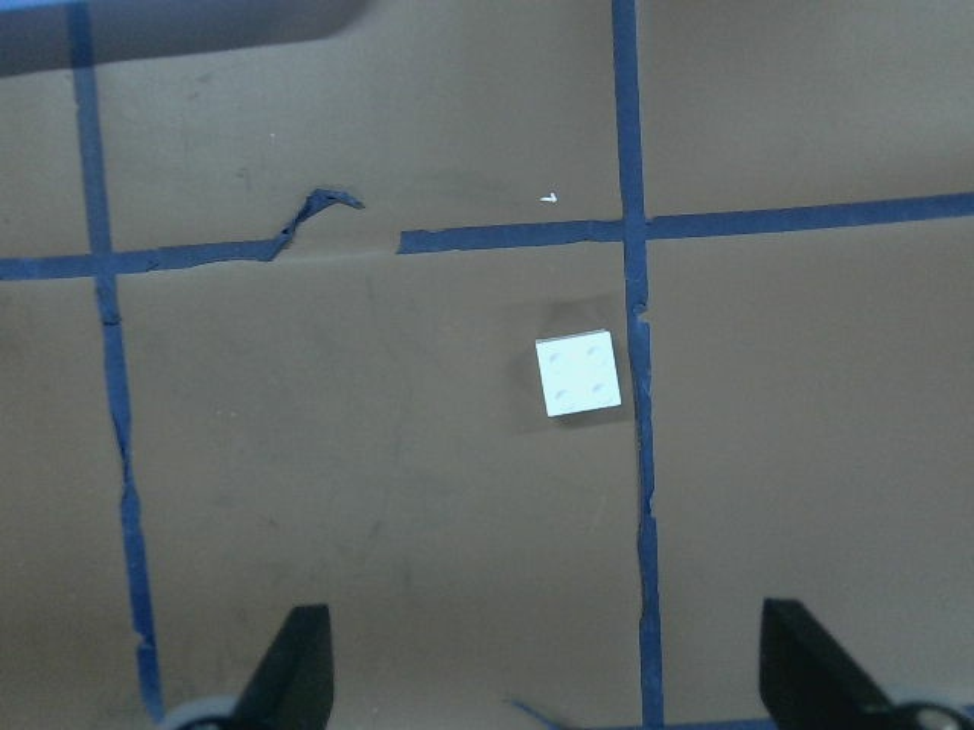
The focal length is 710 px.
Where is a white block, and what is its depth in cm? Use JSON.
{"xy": [580, 380], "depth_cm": 31.2}
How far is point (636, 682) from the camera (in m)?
0.318
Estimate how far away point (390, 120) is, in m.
0.306
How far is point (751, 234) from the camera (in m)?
0.311
